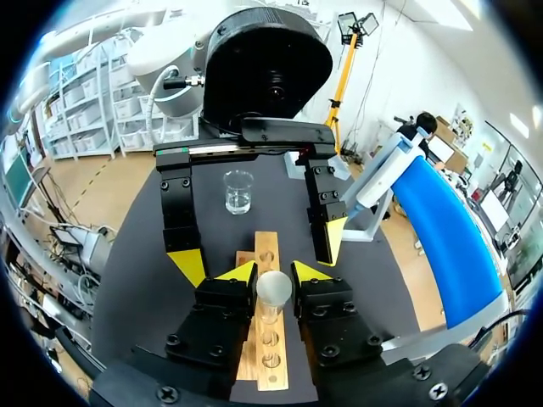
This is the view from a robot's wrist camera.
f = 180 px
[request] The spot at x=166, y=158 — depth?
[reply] About 9.4 centimetres.
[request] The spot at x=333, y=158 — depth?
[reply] About 62.9 centimetres.
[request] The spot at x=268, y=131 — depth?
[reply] About 11.2 centimetres.
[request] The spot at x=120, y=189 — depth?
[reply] About 133.5 centimetres.
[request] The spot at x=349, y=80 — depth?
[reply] About 179.5 centimetres.
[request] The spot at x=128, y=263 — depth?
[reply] About 26.0 centimetres.
